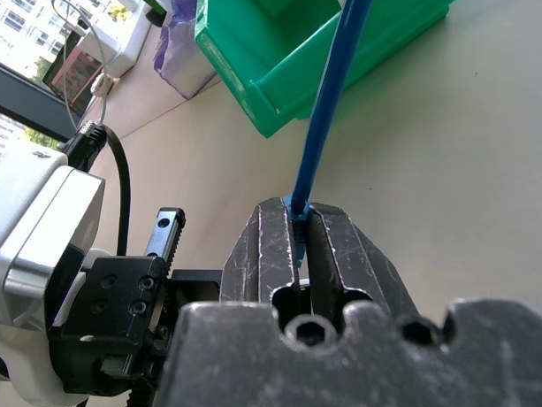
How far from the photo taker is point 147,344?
0.13m

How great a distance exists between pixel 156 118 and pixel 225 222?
10.41 inches

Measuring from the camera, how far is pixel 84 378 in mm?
131

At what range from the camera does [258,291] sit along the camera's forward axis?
2.44 inches

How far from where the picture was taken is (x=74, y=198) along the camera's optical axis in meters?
0.11

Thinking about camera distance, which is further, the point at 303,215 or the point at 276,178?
the point at 276,178

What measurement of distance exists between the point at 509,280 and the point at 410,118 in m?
0.09

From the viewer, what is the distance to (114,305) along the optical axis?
13.0 cm

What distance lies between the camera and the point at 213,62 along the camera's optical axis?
0.20 m

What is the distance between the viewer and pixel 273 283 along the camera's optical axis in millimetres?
63

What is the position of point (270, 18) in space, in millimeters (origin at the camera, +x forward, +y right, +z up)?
(305, -1, 161)

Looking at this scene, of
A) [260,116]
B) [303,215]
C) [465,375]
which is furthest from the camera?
[260,116]

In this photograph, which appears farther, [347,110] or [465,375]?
[347,110]

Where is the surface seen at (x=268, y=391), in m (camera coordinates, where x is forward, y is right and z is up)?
(0.038, 0.000, -0.020)

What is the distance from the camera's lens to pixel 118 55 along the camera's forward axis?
2.075ft

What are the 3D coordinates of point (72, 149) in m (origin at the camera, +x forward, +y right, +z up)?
(0.136, -0.077, 0.021)

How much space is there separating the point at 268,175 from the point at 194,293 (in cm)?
10.0

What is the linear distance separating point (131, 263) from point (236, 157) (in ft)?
0.47

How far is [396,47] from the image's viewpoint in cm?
19.9

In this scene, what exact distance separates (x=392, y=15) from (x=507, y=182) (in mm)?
103

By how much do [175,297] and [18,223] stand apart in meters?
0.07

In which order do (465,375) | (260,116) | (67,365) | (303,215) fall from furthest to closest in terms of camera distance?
(260,116), (67,365), (303,215), (465,375)

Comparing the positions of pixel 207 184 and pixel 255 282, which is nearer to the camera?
pixel 255 282
